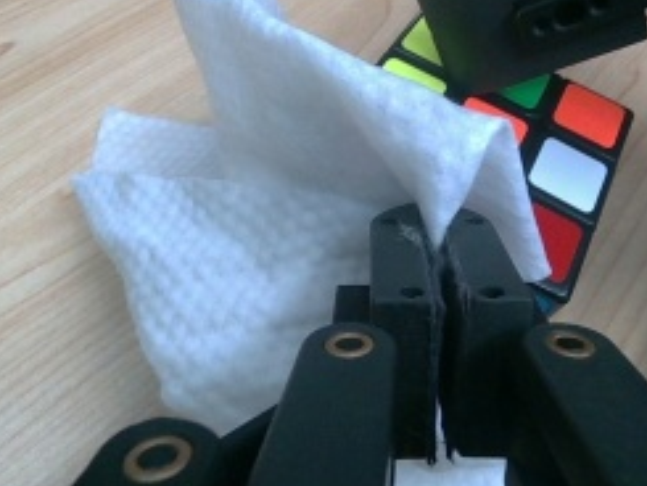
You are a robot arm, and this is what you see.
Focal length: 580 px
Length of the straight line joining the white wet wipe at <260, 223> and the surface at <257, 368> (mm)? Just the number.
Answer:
27
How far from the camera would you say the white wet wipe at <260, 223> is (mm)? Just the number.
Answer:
111
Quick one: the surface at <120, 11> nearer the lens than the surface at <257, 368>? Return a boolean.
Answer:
false
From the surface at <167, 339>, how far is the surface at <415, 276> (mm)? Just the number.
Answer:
60
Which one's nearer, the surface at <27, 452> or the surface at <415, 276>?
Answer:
surface at <415, 276>
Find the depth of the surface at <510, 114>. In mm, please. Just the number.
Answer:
120
